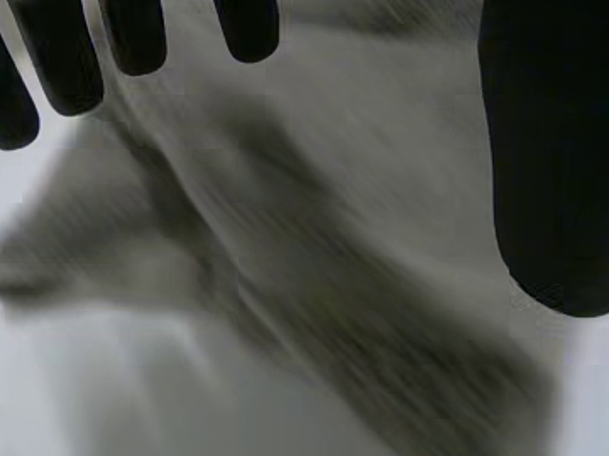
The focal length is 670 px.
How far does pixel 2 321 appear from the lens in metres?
0.274

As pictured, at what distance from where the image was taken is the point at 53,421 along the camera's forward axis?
220 mm

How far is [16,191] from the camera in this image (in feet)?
1.264

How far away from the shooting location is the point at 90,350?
241 millimetres

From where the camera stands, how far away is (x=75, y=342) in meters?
0.248

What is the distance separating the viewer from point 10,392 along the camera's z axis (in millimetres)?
238

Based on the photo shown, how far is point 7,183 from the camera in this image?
1.317 ft

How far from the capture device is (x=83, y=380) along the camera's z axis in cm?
23.1
